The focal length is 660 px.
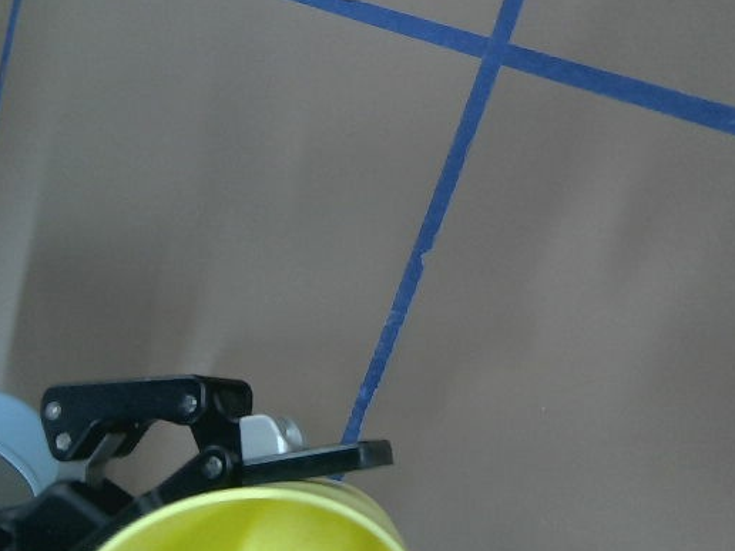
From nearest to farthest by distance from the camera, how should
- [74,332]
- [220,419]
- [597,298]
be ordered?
[220,419]
[597,298]
[74,332]

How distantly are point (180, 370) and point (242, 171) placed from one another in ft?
0.426

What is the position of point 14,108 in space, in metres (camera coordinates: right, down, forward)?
(-0.253, -0.120, 0.484)

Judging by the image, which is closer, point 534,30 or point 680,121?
point 680,121

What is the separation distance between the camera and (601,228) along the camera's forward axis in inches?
10.96

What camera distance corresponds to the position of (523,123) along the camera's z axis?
0.293 meters

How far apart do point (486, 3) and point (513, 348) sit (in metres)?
0.160

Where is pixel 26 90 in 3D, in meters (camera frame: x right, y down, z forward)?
(-0.241, -0.131, 0.475)

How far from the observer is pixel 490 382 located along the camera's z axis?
1.014 ft

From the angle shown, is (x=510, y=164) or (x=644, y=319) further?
(x=510, y=164)

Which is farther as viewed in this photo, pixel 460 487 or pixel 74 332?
pixel 74 332

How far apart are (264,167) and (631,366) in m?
0.218

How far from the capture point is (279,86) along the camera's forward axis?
1.182ft

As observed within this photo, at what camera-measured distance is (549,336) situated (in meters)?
0.293

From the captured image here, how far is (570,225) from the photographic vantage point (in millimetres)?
285

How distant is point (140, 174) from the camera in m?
0.421

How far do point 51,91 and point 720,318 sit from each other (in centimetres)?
43.6

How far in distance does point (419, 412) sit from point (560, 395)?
73mm

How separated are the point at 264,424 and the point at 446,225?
152mm

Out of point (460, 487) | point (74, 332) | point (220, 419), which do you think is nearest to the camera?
point (220, 419)

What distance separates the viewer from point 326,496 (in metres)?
0.183

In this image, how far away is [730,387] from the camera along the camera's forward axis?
0.840 feet

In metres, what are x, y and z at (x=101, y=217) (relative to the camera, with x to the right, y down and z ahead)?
(-0.174, -0.038, 0.441)
